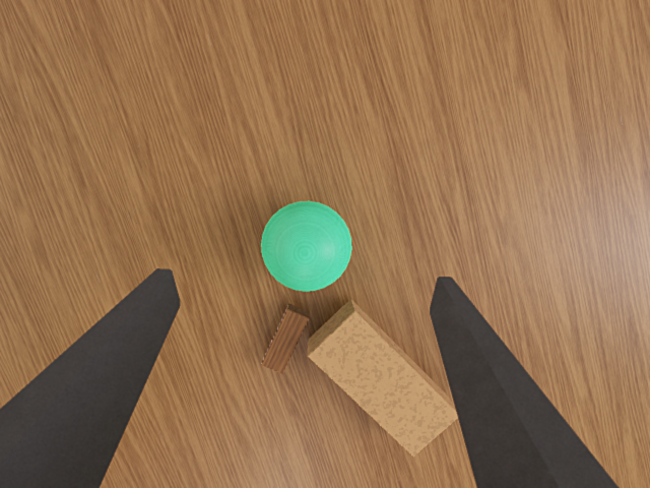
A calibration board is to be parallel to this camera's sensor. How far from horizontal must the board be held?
8 degrees
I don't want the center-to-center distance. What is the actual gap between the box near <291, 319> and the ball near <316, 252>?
0.026 m
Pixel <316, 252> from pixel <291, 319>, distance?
0.083 m
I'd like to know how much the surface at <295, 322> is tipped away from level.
0 degrees
